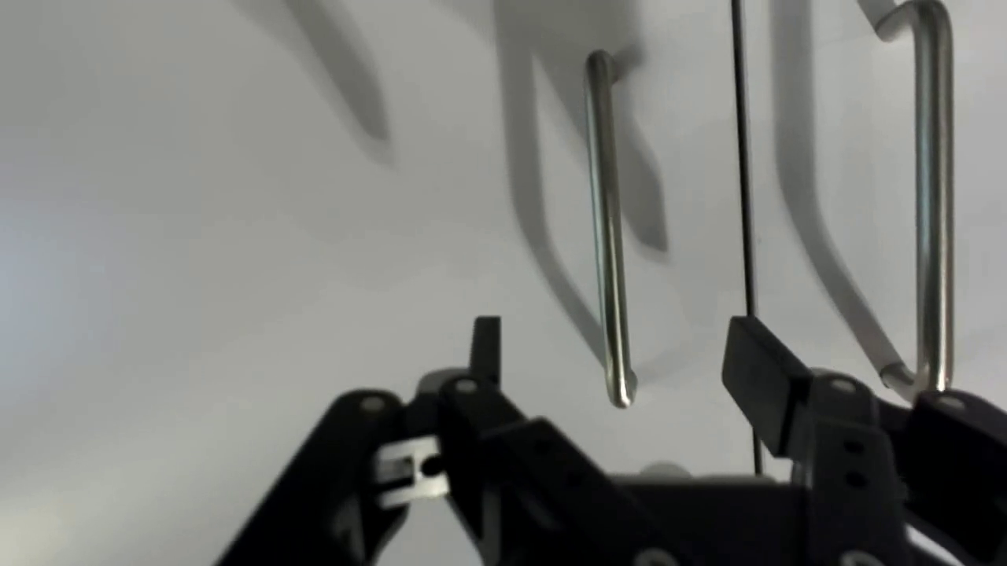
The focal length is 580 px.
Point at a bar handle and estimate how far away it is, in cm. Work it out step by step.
Location: (599, 67)
Endpoints: (598, 50), (620, 407)
Span in pixels = sqrt((620 - 598)^2 + (407 - 50)^2) = 358 px
Actual span ≈ 11.3 cm
Distance = focal length * actual span / span in pixels = 580 * 11.3 / 358 = 18.3 cm
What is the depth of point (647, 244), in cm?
19.7
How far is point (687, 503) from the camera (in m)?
0.091
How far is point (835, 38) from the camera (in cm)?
18.0
